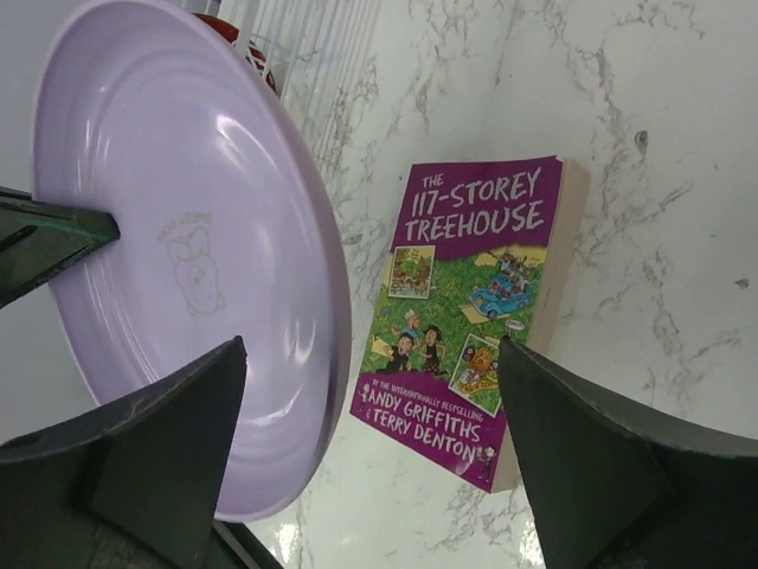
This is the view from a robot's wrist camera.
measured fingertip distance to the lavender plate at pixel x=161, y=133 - 12.2 cm.
